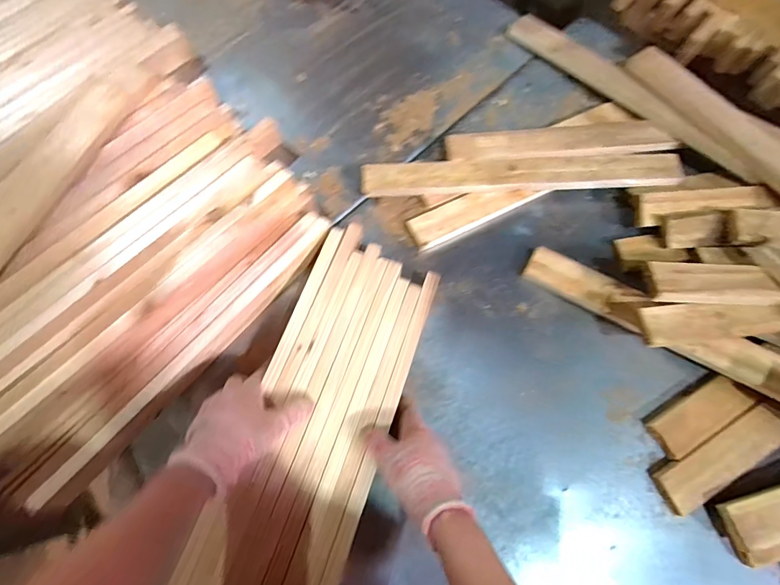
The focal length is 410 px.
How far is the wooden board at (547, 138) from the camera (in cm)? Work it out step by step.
Edge pixels: (445, 148), (671, 136)
Physical size ≈ 37.7 cm
Size in the image = √((671 − 445)² + (148 − 136)²) = 226 px
Distance = focal length × physical size / size in the image = 410 × 37.7 / 226 = 68.4 cm
